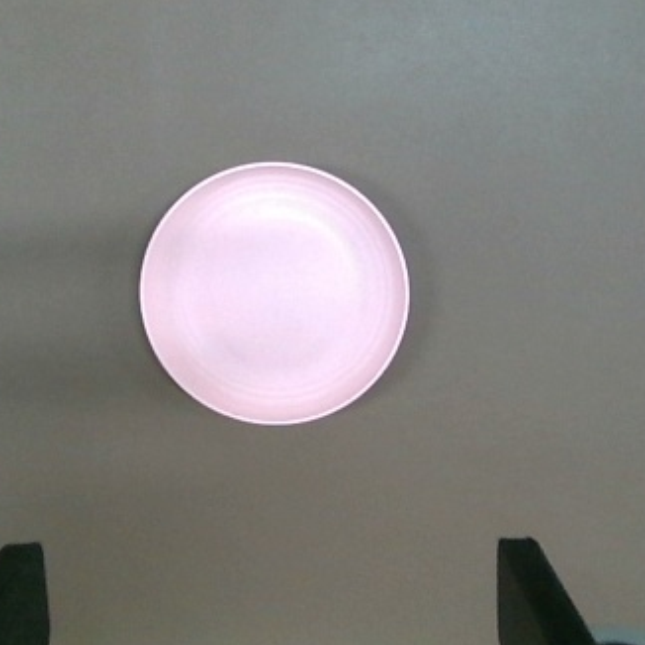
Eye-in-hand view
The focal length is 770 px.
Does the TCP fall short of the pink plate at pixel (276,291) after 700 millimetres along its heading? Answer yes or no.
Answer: no
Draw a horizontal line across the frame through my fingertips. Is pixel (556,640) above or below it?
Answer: below
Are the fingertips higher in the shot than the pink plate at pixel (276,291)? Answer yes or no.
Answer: no
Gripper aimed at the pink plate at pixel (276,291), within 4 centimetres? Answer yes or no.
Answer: yes
